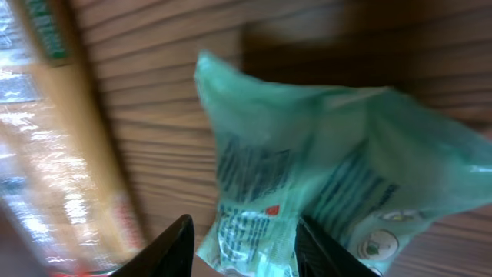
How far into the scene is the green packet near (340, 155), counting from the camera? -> 8.4 centimetres.
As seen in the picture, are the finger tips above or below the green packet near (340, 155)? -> Below.
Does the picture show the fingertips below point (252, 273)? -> No.
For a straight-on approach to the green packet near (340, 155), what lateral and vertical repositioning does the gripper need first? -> 3.3 centimetres to the right; 3.1 centimetres up.
